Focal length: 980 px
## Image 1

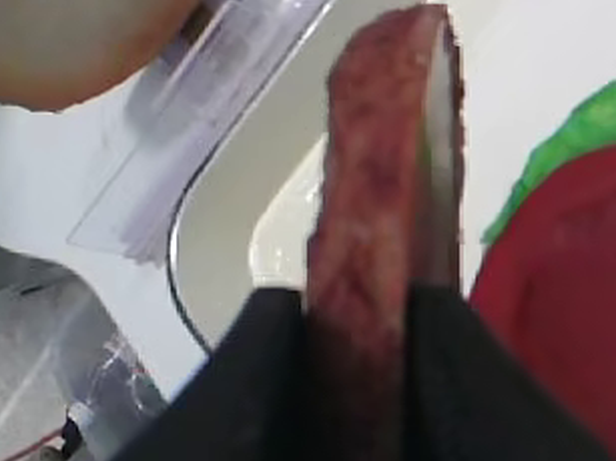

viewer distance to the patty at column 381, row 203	11.0 cm
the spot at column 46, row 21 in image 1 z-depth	27.2 cm
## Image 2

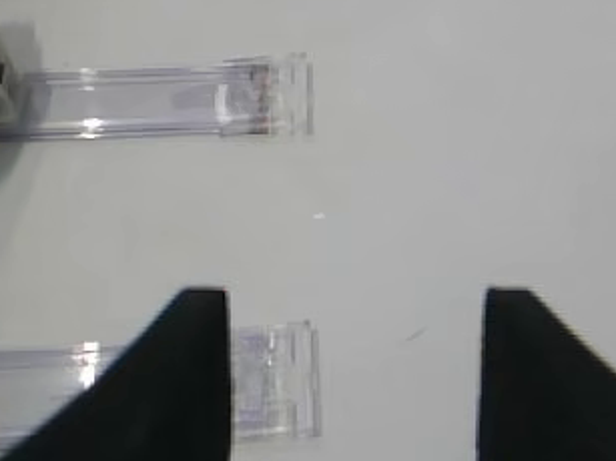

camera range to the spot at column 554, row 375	9.5 cm
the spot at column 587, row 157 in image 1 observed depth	20.0 cm
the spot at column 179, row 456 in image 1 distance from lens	8.2 cm
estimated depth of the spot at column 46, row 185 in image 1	34.6 cm
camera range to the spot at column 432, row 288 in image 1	11.8 cm
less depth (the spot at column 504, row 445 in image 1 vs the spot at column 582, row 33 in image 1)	The spot at column 504, row 445 in image 1
